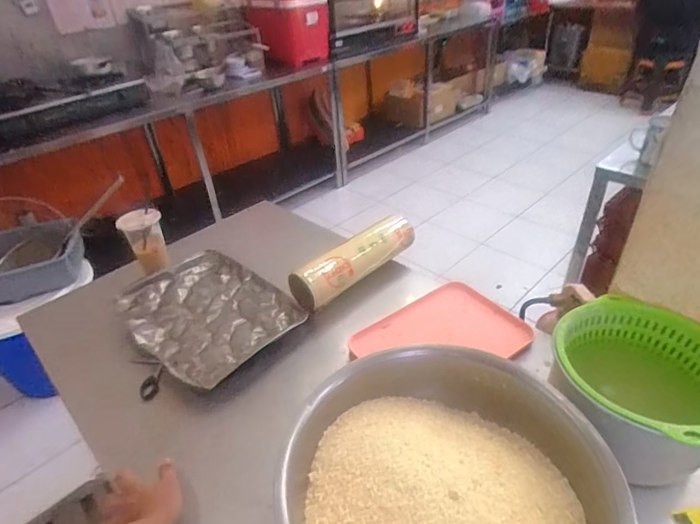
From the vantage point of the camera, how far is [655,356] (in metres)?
0.689

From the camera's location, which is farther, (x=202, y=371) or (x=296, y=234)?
(x=296, y=234)

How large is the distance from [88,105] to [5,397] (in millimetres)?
1504

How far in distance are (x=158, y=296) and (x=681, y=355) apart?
39.36 inches

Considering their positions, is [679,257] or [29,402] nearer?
[679,257]

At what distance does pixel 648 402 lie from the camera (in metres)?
0.702

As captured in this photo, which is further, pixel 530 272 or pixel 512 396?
pixel 530 272

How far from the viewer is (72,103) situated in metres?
2.237

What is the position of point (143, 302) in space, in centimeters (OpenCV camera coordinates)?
(-46.7, 9.1, 99.2)

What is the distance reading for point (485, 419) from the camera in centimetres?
65.7

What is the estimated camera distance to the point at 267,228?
1.406 metres

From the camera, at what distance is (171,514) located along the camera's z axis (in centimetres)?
56.4

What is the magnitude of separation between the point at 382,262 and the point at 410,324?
18.7cm

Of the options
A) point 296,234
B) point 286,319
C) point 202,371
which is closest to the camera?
point 202,371

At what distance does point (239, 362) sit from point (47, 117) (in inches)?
81.13

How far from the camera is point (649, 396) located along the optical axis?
0.702 metres

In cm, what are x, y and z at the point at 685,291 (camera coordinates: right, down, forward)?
(48.9, 4.3, 64.1)

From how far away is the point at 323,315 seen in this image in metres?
0.915

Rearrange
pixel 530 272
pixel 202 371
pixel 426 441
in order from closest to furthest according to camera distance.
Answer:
1. pixel 426 441
2. pixel 202 371
3. pixel 530 272

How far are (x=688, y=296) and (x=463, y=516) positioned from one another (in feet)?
1.504

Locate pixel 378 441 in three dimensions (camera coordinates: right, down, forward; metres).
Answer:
(0.038, 0.239, 0.586)

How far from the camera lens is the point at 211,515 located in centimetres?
61.6

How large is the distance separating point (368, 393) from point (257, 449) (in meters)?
0.199
